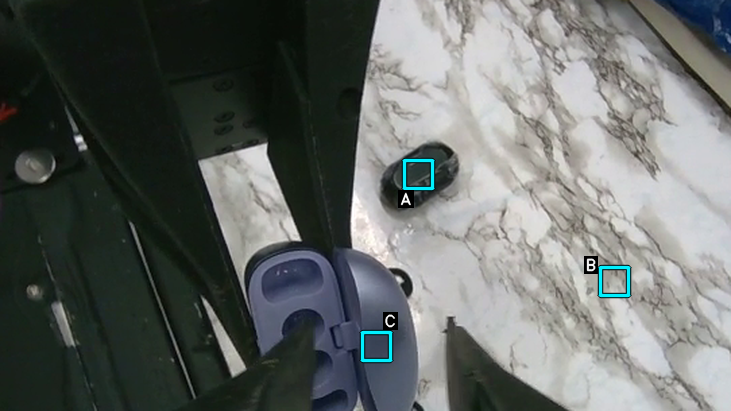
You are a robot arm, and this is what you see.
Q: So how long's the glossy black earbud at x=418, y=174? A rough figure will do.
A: 7 centimetres
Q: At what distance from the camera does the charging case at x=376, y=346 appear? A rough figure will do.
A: 15 centimetres
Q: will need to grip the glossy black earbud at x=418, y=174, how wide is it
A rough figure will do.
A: 4 centimetres
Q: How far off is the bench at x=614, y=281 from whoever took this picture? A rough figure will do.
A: 42 centimetres
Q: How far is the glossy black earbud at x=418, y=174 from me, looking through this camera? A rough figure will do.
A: 41 centimetres
